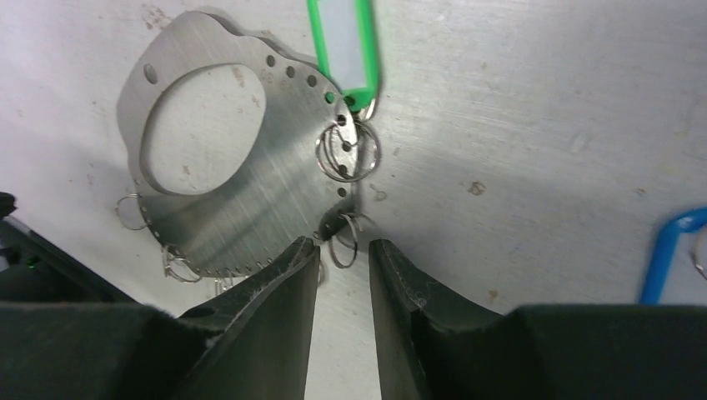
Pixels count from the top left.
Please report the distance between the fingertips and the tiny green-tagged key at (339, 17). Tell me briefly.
roughly 8.4cm
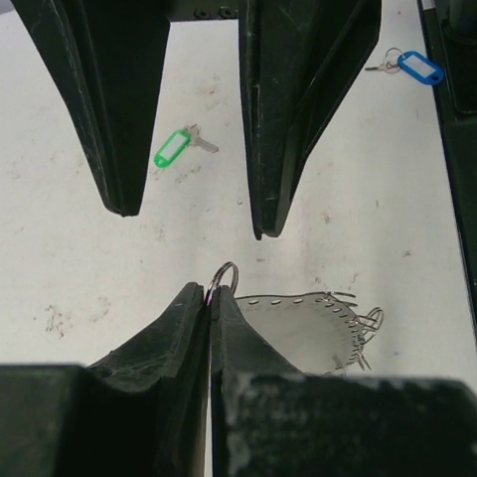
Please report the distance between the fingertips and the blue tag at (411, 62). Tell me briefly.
roughly 36.5cm
